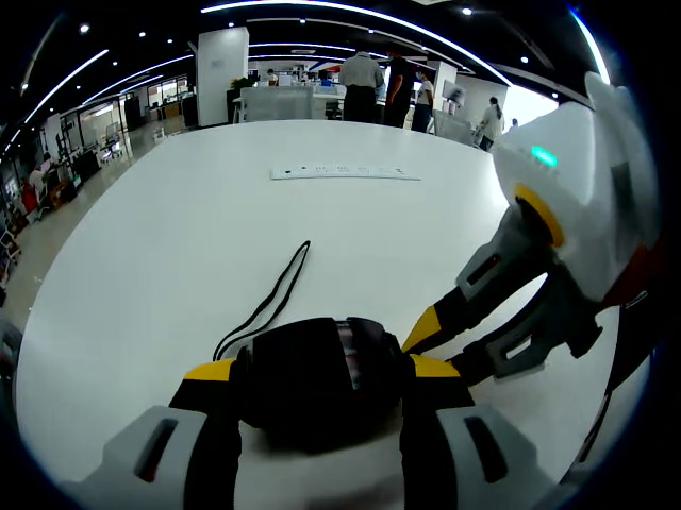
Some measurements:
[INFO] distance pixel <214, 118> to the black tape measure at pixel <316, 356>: 529.1 cm.
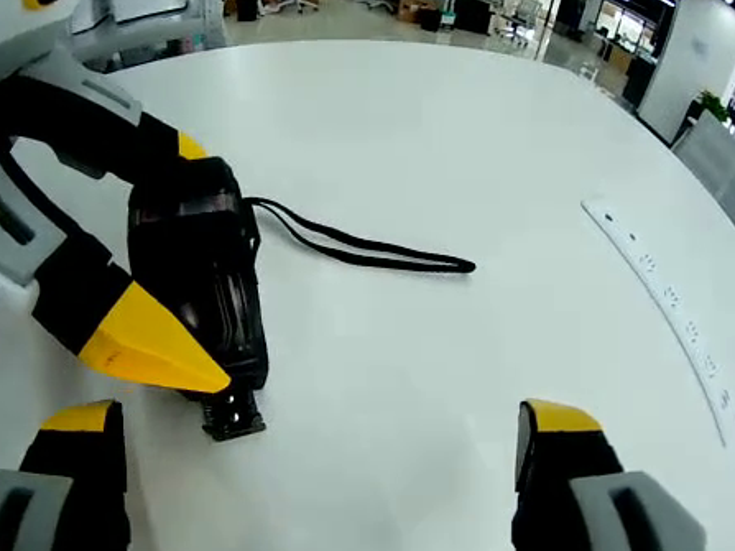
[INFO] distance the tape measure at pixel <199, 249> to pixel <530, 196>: 27.5 cm.
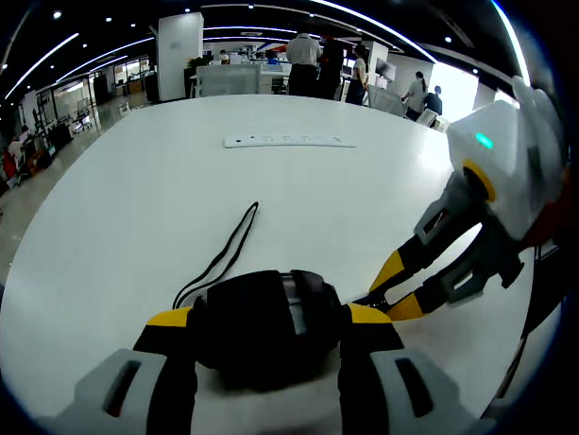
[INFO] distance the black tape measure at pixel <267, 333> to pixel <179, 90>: 527.4 cm.
